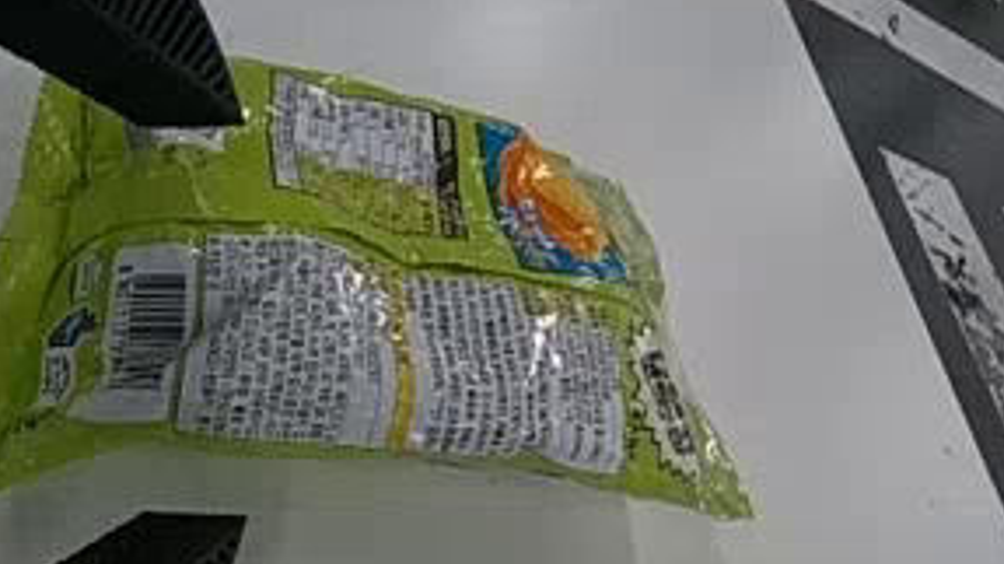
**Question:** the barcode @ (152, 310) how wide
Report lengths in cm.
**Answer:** about 1.8 cm

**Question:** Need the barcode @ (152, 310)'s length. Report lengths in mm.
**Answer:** about 27 mm

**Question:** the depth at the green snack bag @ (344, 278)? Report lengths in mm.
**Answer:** about 203 mm

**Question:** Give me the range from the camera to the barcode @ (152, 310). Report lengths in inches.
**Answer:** about 7.2 in

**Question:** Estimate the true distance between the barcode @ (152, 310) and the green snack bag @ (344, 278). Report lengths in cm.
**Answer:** about 4.7 cm

